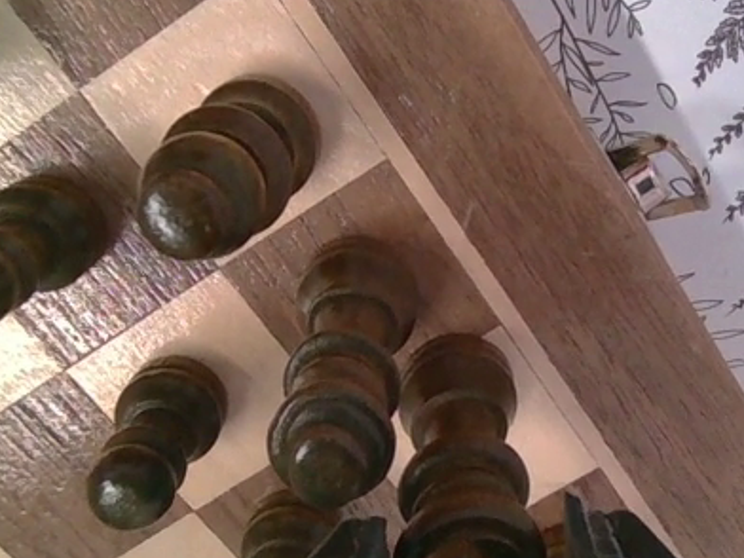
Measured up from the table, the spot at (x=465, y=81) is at 2.5 centimeters.
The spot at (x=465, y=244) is 2.5 centimeters above the table.
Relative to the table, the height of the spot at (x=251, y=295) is 2.5 centimeters.
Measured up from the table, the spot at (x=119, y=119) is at 2.5 centimeters.
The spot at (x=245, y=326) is 2.5 centimeters above the table.
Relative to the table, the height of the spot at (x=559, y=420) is 2.5 centimeters.
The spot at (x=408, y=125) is 2.5 centimeters above the table.
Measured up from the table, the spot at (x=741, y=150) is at 0.0 centimeters.
